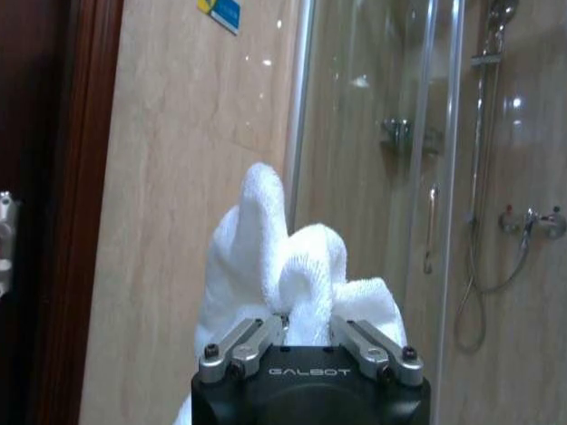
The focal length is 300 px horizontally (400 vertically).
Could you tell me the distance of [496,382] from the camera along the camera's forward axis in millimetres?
1180

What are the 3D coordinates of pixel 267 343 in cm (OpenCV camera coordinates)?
(-0.8, 4.9, 14.6)

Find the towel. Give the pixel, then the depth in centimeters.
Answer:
(281, 275), 19.2 centimeters

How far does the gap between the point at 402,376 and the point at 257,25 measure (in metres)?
0.833

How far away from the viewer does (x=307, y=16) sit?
0.935 metres

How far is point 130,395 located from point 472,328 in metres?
1.300

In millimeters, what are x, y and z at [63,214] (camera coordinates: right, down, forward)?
(-379, 2, 507)

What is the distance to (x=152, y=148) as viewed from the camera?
62.4 cm

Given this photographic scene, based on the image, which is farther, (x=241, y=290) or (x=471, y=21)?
(x=471, y=21)

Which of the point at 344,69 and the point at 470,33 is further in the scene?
the point at 470,33

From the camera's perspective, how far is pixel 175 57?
651 mm

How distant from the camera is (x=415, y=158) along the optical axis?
0.690 meters

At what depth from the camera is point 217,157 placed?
2.431 ft

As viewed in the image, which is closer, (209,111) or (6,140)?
(6,140)

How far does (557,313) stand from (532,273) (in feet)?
0.419

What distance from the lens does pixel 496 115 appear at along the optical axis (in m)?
1.260

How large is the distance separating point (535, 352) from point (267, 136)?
119.0 cm

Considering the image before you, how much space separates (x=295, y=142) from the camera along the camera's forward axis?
0.921 m
